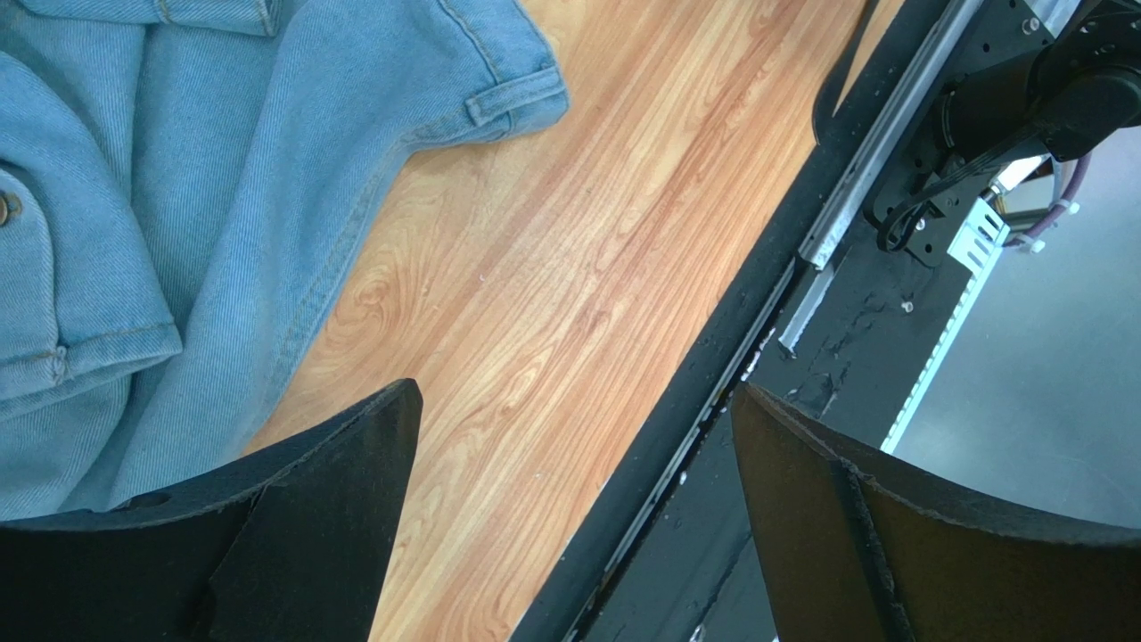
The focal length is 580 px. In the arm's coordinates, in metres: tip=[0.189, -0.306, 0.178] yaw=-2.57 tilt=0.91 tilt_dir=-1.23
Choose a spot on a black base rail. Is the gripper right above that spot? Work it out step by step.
Black base rail: at (831, 268)
Spot straight below the gripper: (489, 360)
Error right in the image ≈ 0.221 m
Error up in the image ≈ 0.059 m
Image right, in the arm's axes = (cos(yaw), sin(yaw)) = (cos(-2.57), sin(-2.57)) = (-0.841, -0.541)
Image up, in the arm's axes = (-sin(yaw), cos(yaw)) = (0.541, -0.841)
Move = error right * image right + error up * image up = 0.221 * (-0.841, -0.541) + 0.059 * (0.541, -0.841) = (-0.154, -0.169) m
Target = tip + move = (0.189, -0.306) + (-0.154, -0.169) = (0.035, -0.475) m
Distance to move = sqrt((-0.154)^2 + (-0.169)^2) = 0.229 m
Lined up (within 0.02 m)? 0.229 >= 0.02, so no
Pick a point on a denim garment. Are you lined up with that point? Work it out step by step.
Denim garment: at (175, 201)
Spot straight below the gripper: (489, 360)
Error right in the image ≈ -0.141 m
Error up in the image ≈ 0.071 m
Image right, in the arm's axes = (cos(yaw), sin(yaw)) = (cos(-2.57), sin(-2.57)) = (-0.841, -0.541)
Image up, in the arm's axes = (-sin(yaw), cos(yaw)) = (0.541, -0.841)
Move = error right * image right + error up * image up = -0.141 * (-0.841, -0.541) + 0.071 * (0.541, -0.841) = (0.157, 0.017) m
Target = tip + move = (0.189, -0.306) + (0.157, 0.017) = (0.346, -0.289) m
Distance to move = sqrt(0.157^2 + 0.017^2) = 0.158 m
Lined up (within 0.02 m)? 0.158 >= 0.02, so no
